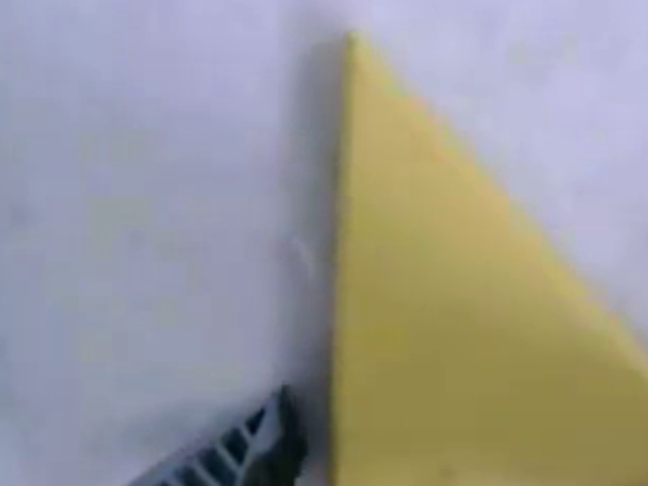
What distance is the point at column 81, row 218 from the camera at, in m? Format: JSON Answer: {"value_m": 0.106}
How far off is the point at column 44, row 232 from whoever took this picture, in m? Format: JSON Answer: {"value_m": 0.107}
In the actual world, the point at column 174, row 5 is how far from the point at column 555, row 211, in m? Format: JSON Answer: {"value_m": 0.047}
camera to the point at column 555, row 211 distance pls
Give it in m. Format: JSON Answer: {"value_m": 0.105}
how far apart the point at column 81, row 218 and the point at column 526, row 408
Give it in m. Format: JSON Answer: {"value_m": 0.056}
